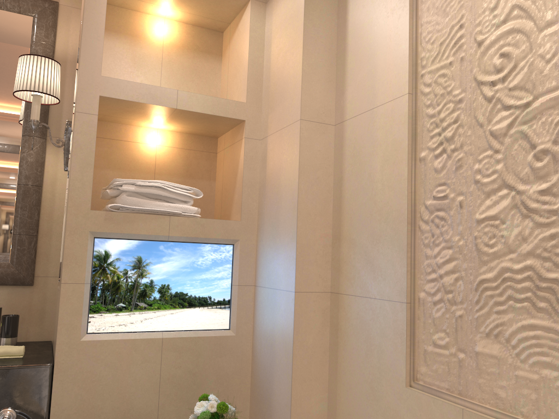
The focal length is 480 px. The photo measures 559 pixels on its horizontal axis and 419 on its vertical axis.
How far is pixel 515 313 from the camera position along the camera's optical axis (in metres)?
1.13

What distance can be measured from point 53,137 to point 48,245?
0.50m

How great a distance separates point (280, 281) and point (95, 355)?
734 mm

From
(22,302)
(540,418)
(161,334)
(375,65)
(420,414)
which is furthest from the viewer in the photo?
(22,302)

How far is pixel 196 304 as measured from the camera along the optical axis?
78.1 inches

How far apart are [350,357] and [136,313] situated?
2.73 ft

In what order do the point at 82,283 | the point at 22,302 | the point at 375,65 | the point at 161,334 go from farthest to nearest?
the point at 22,302
the point at 161,334
the point at 82,283
the point at 375,65

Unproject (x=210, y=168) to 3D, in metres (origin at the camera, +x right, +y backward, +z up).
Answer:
(-0.35, -2.43, 0.21)

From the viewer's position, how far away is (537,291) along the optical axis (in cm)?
108

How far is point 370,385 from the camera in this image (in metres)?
1.55

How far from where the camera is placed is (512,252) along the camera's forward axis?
1.15 metres

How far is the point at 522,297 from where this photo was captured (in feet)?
3.65

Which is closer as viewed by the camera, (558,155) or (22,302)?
(558,155)

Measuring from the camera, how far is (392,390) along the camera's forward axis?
1.45m

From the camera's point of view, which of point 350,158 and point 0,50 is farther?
point 0,50

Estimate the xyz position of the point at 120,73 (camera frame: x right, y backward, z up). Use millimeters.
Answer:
(-745, -2273, 637)

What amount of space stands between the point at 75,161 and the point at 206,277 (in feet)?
2.24

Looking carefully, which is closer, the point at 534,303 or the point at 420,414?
the point at 534,303

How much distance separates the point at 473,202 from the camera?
127 cm

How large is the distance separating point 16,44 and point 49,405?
5.10 ft

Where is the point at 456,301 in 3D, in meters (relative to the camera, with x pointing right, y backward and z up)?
(0.47, -1.29, -0.25)

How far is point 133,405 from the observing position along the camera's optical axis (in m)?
1.83

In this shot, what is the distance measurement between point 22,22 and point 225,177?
1.15m
